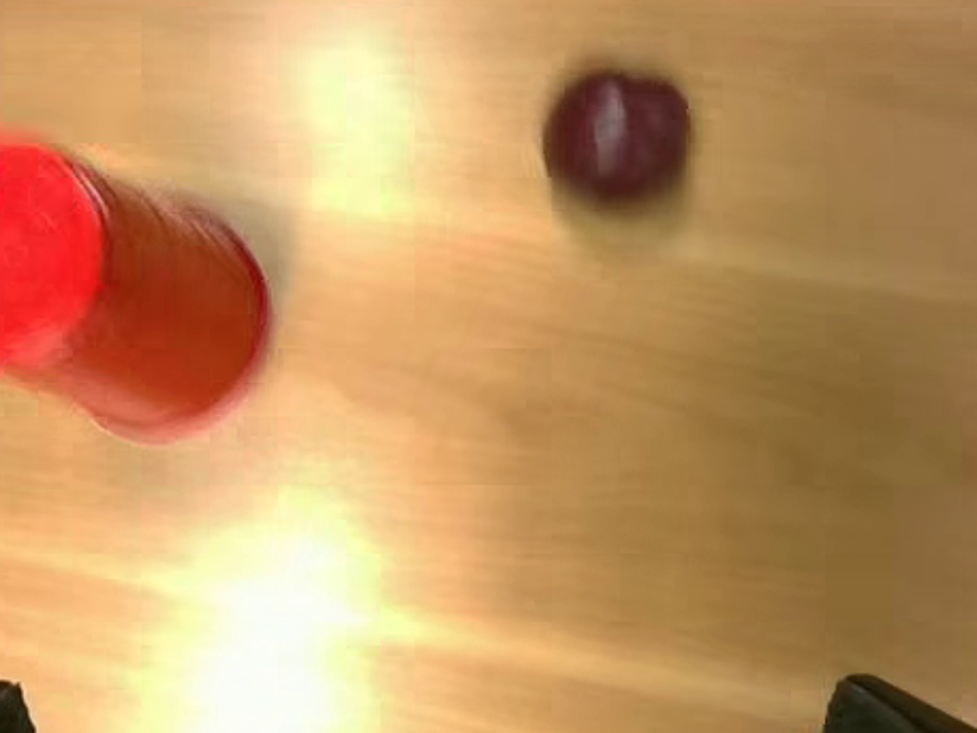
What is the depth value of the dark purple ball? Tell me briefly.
The depth is 0.280 m.

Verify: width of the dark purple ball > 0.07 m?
No

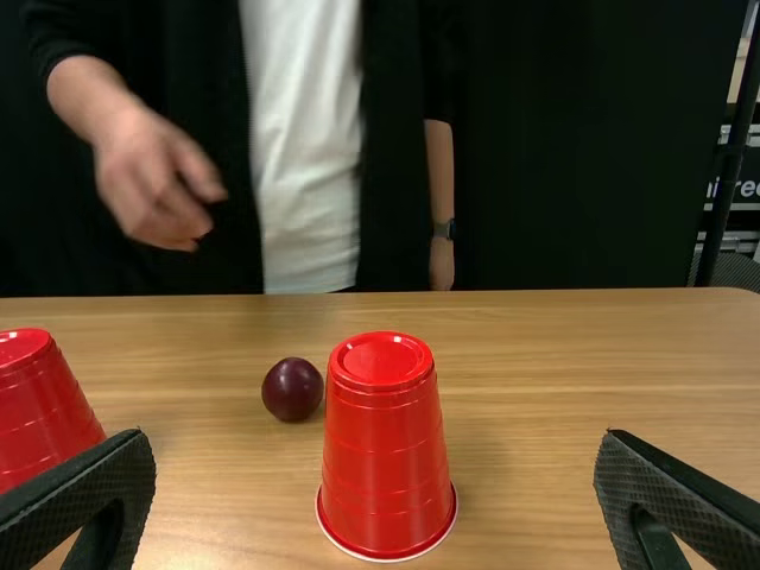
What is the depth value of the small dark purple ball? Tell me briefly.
The depth is 0.374 m.

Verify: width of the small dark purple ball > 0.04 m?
Yes

